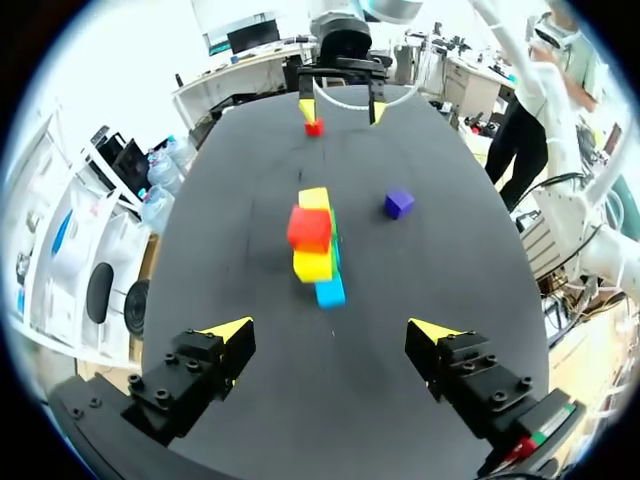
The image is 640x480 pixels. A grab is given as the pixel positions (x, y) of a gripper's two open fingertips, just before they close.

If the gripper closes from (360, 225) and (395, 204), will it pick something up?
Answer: No

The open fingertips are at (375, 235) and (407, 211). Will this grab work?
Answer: No

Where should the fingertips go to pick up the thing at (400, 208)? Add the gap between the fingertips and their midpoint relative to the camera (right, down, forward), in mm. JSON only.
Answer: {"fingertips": [[381, 194], [414, 222]], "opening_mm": 70, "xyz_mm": [103, -56, 303]}

